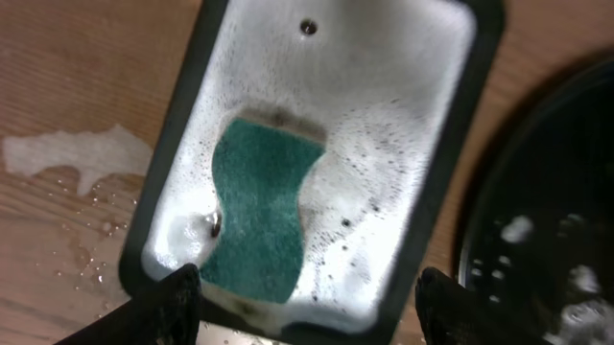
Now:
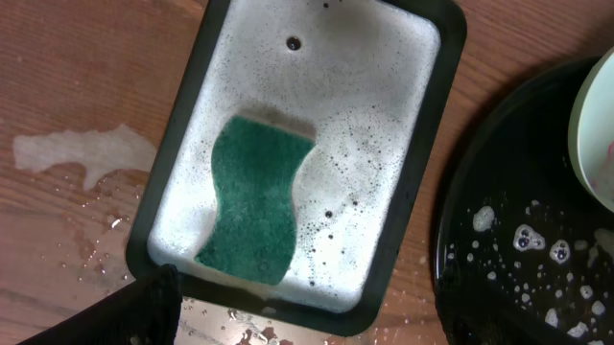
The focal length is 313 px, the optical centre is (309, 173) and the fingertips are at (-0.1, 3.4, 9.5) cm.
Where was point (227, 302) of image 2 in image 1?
[231, 323]
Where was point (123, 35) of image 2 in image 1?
[116, 26]
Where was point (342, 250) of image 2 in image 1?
[352, 262]
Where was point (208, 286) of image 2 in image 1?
[211, 304]
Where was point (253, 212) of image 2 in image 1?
[257, 225]
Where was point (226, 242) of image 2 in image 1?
[230, 257]
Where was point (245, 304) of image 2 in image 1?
[250, 325]
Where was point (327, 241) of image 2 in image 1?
[340, 253]
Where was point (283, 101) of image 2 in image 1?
[295, 95]
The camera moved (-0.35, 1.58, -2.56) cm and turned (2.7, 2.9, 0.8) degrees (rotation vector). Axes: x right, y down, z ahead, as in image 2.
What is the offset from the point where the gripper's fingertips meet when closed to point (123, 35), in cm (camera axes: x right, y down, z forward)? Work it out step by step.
In image 1: (116, 26)
Lens distortion: small
With the camera's turn undone = (116, 26) rotated by (-2.7, -2.9, -0.8) degrees = (96, 42)
Disparity in x = 96 - 123 = -27 px
Pixels from centre = 96 - 309 = -213 px
Depth = (focal length * move right - pixels from centre * move ahead) / disparity = (313 * (-0.35) - (-213) * (-2.56)) / (-27) = (-109.55 - 545.28) / (-27) = -654.83 / (-27) = 24.3 cm
Right of the camera ~ -14.7 cm
Down from the camera ~ -10.8 cm
From the fingertips = (right, down, depth) - fingertips = (-14.7, -10.8, 24.3) - (-0.1, 3.4, 9.5) = (-14.6, -14.2, 14.8) cm
Between the fingers? no
